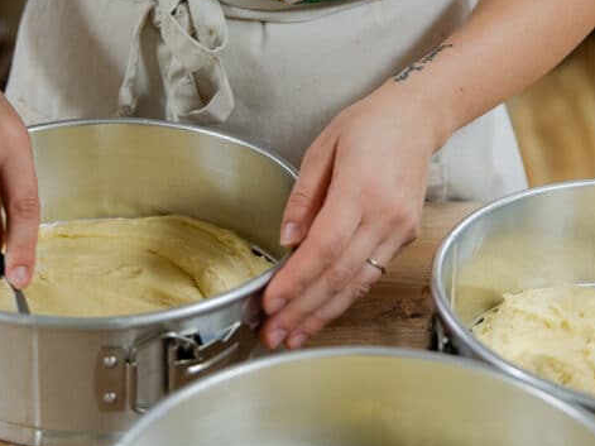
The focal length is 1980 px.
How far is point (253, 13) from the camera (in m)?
1.28
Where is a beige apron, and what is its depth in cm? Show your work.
Location: (238, 61)
Edge pixels: (22, 23), (503, 106)
Apparent span = √((503 − 22)² + (106 − 23)²) = 488 px
Actual span ≈ 32.1 cm
Depth = focal length × actual span ÷ apparent span = 1980 × 32.1 ÷ 488 = 130.2 cm
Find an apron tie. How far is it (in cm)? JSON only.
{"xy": [181, 53], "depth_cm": 125.1}
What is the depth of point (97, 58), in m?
1.32
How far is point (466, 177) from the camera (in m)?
1.31
